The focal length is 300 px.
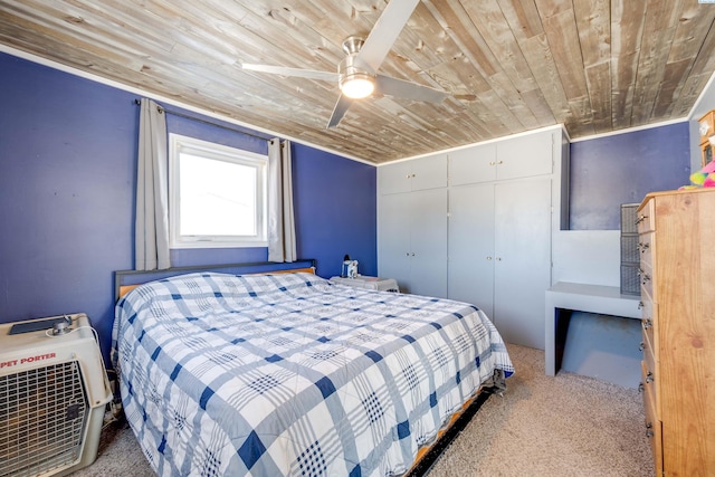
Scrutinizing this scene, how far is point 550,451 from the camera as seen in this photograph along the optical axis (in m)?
1.72

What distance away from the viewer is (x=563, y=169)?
3258 millimetres

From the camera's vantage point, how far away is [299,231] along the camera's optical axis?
369cm

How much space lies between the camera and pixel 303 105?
268 cm

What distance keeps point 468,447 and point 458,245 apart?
2.56m

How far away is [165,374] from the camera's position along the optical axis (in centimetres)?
134

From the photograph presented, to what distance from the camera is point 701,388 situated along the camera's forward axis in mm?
1247

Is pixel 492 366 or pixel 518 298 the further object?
pixel 518 298

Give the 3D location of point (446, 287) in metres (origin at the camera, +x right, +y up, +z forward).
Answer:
(1.21, -0.67, 4.05)

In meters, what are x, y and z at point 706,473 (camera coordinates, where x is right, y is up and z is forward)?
(1.44, -0.97, 1.23)

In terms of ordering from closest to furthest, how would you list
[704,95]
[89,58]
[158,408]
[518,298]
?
[158,408]
[89,58]
[704,95]
[518,298]

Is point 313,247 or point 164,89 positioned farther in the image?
point 313,247

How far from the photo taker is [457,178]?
12.9ft

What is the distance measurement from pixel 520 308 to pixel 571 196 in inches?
59.4

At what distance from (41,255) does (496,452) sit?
10.4 ft

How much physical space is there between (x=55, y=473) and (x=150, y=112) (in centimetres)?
242

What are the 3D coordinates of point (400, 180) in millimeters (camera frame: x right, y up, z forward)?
(658, 889, 4570)

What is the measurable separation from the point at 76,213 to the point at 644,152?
17.2ft

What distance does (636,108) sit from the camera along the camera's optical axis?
9.07 feet

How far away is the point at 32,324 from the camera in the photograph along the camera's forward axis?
72.9 inches

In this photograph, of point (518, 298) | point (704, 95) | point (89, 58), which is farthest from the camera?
point (518, 298)

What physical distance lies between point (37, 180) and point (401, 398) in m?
2.70

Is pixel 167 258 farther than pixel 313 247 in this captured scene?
No
